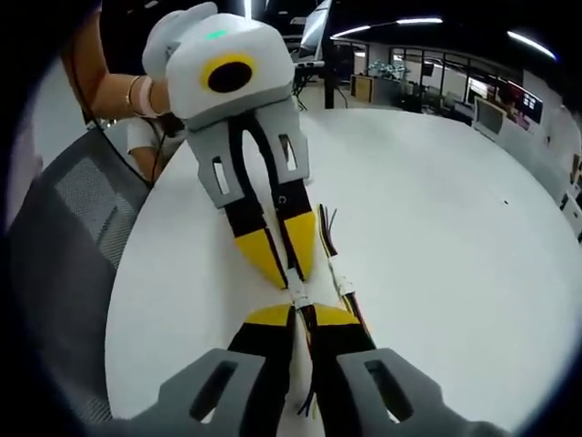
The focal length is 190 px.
Prompt: Quick one: depth of point (231, 170)?
Response: ~11.8 centimetres

Prompt: From where this photo was taken, how far away is point (175, 271)?
Response: ~15.0 centimetres

Prompt: distance from point (175, 271) to point (318, 210)?
Response: ~15.5 centimetres

